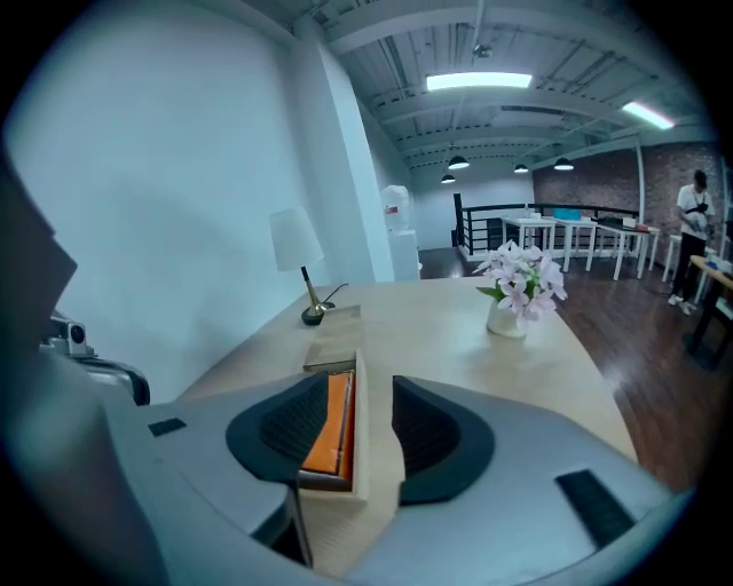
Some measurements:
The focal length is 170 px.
Q1. Q: distance between the spot at (291, 171) and the box seen at (332, 334)? Answer in centimeters.
A1. 92.4 centimetres

Q2. What distance is the box seen at (332, 334) from the camera at? Answer in centimeters.
A2. 38.5 centimetres

Q3. whats closer to the camera the spot at (473, 144) or the spot at (473, 325)
A3. The spot at (473, 325)

